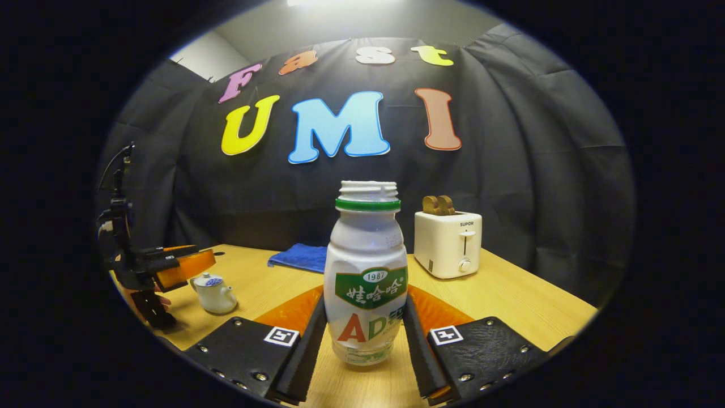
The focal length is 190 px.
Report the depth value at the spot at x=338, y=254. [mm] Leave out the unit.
94
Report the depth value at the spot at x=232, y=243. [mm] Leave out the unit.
665
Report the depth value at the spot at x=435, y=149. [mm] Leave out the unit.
564
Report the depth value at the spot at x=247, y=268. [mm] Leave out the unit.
443
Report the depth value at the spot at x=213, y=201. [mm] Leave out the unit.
632
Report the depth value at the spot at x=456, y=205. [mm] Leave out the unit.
573
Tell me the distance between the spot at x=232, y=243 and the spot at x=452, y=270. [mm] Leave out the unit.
870
